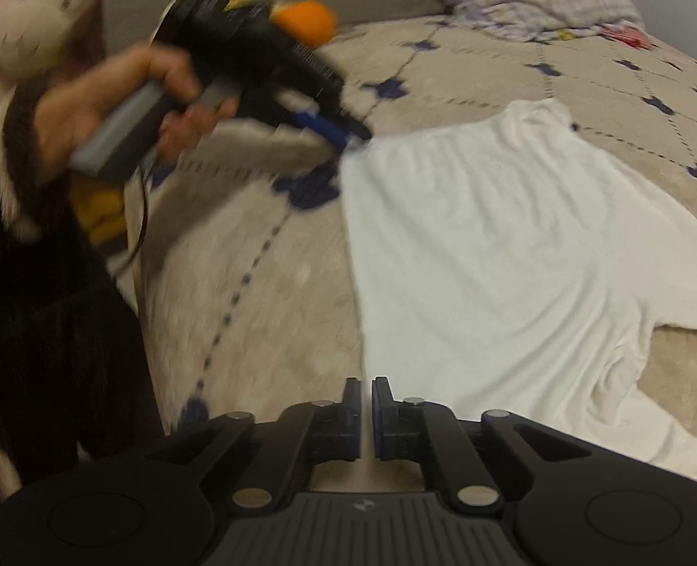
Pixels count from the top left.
Q: How far from the camera would you say the spot at x=651, y=413 is?
A: Depth: 15.4 cm.
Q: Quick one: depth of the spot at x=91, y=26?
A: Roughly 52.1 cm.
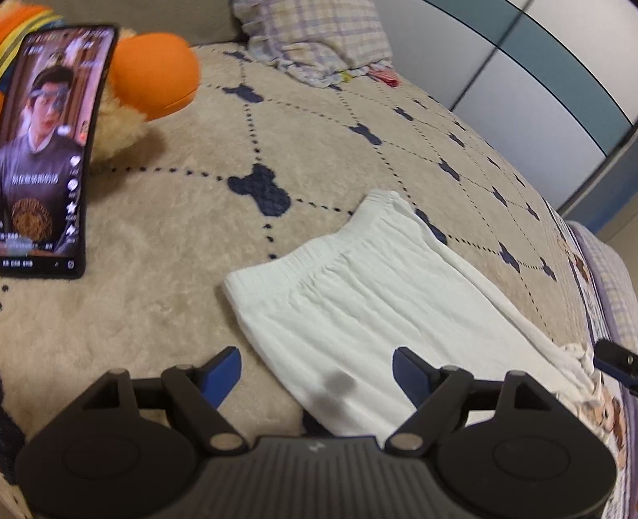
Q: How far from the camera would you say the spot at x=496, y=70 is?
A: Depth: 120.8 cm.
Q: Quick one: depth of the spot at x=135, y=122?
A: Roughly 15.7 cm.
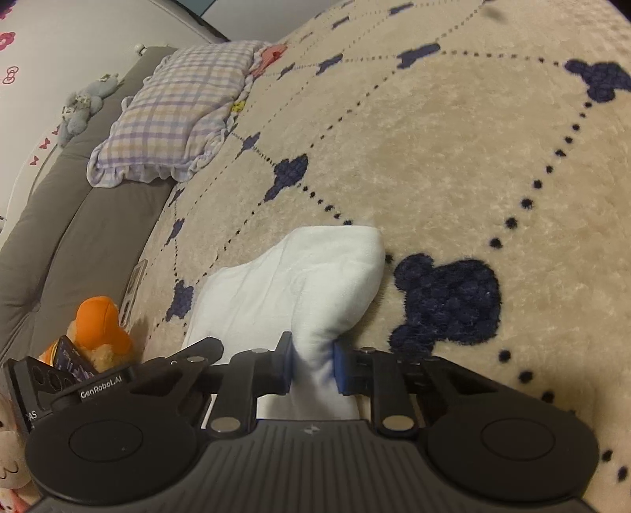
Q: How far from the camera would you say the spot at x=90, y=111 is?
A: Depth: 66.8 cm.
Q: Quick one: depth of the spot at x=97, y=144?
A: Roughly 64.5 cm.
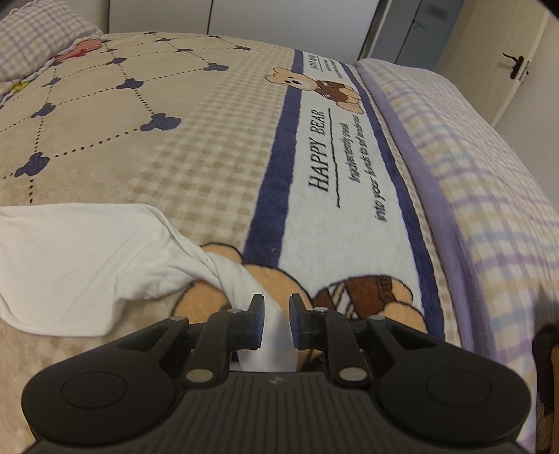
Q: How far from the camera would you say the spot at x=409, y=229 is?
A: Depth: 29.4 cm.
Q: Quick one: depth of the spot at x=203, y=139?
A: Roughly 32.4 cm.
